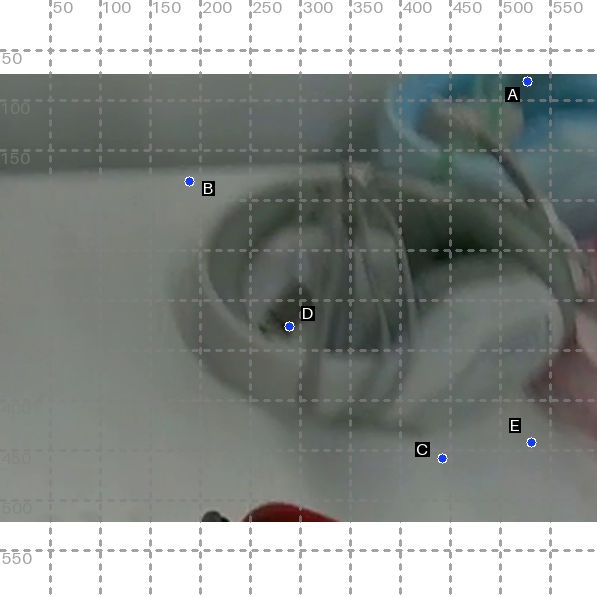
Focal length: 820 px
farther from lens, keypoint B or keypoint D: keypoint B
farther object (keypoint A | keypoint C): keypoint A
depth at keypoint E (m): 0.485
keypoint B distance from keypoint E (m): 0.285
